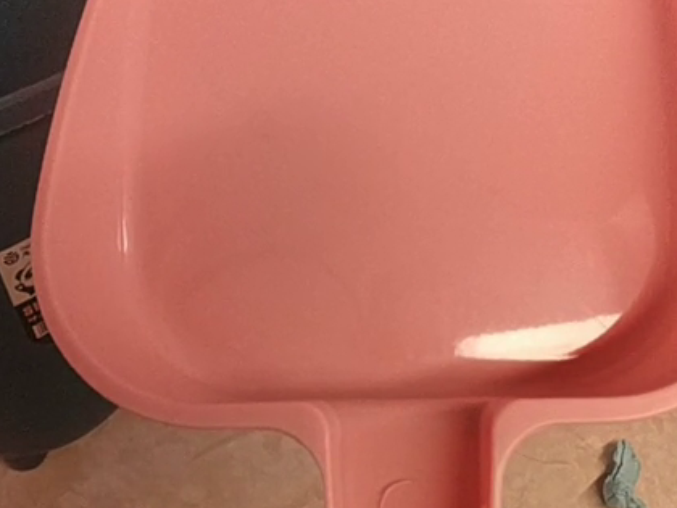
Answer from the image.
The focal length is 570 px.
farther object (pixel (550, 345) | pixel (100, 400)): pixel (100, 400)
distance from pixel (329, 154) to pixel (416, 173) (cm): 1.8
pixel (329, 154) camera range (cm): 11.7
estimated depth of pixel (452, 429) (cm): 7.5
